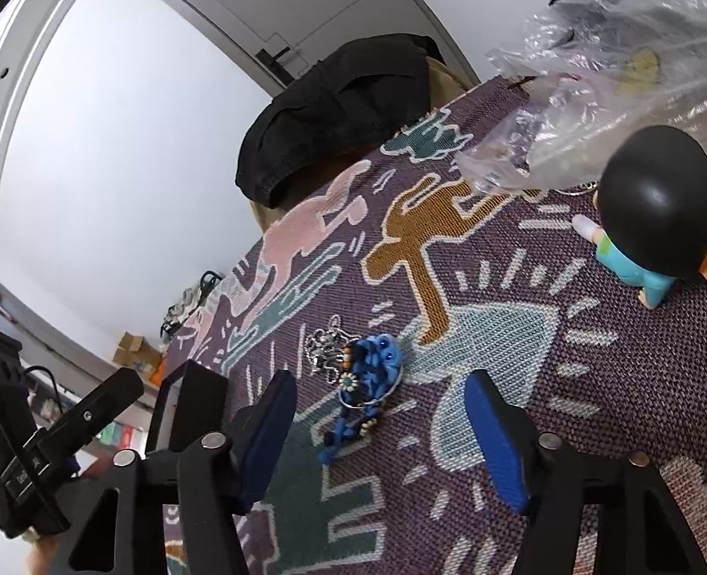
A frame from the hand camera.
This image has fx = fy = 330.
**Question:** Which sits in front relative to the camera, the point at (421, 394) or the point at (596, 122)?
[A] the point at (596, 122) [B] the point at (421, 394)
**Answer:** A

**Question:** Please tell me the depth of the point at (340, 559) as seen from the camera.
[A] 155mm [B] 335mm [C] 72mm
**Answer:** A

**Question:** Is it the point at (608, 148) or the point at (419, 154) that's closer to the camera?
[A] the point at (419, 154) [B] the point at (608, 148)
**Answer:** B

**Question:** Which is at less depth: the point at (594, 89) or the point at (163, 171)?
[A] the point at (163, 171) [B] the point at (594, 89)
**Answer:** B

